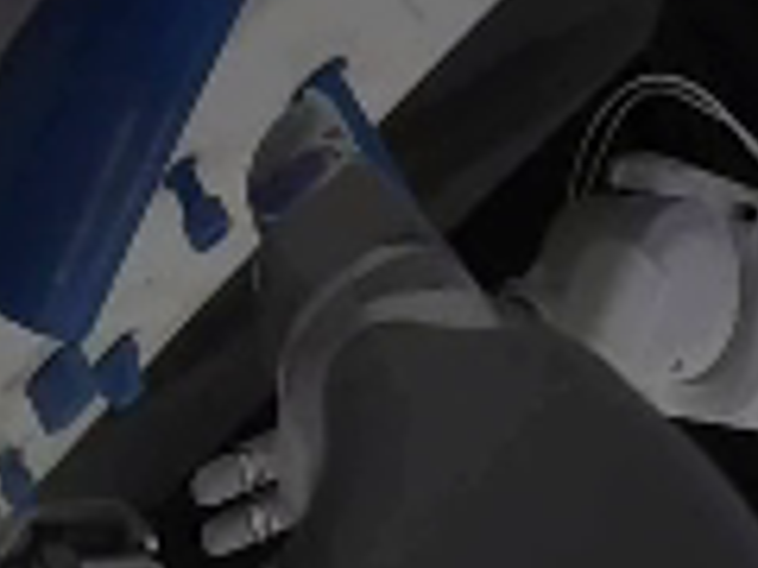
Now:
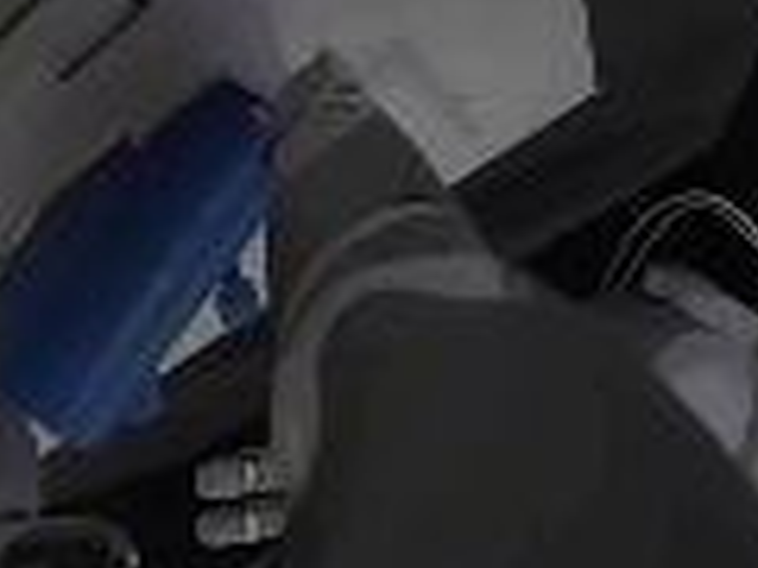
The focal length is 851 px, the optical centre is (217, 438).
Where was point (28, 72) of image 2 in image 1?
out of view
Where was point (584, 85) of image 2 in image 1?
out of view
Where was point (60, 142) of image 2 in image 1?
out of view
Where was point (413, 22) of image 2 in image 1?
out of view
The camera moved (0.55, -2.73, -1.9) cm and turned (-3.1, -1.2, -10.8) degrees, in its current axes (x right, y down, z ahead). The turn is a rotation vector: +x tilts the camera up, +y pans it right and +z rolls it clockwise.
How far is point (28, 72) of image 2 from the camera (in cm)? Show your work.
In image 1: out of view, so can't triangulate
Depth by eye ≈ 12.2 cm
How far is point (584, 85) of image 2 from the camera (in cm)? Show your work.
In image 1: out of view, so can't triangulate
Depth by eye ≈ 30.7 cm
